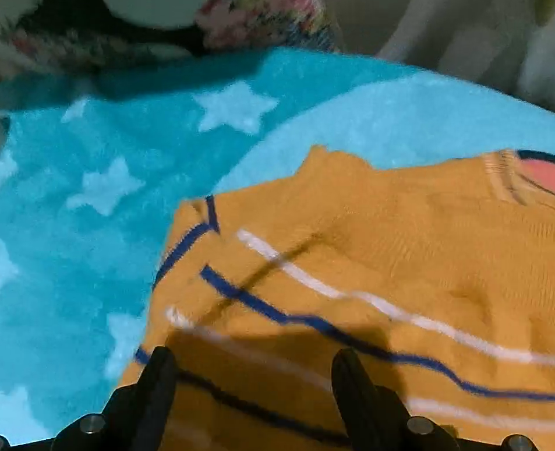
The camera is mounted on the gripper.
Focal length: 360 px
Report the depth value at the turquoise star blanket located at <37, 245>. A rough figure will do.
8 inches.
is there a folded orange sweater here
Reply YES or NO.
YES.
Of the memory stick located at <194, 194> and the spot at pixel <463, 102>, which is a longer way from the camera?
I can't answer that: there isn't a memory stick in the photo.
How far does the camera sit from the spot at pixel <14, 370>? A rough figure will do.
6 inches.
